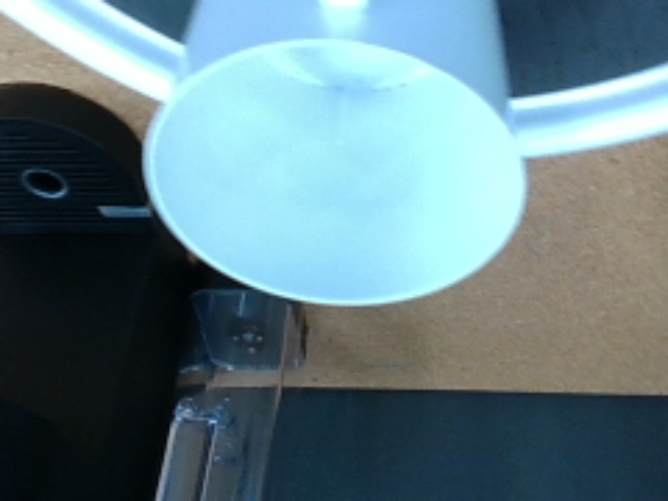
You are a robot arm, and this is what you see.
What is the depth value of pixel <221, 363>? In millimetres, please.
604 millimetres

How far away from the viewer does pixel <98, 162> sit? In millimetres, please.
514 millimetres

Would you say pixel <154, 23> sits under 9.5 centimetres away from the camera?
nope

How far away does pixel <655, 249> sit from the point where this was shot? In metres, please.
0.587 metres

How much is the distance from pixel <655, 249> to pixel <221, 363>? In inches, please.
12.2 inches

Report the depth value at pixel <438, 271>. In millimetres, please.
186 millimetres

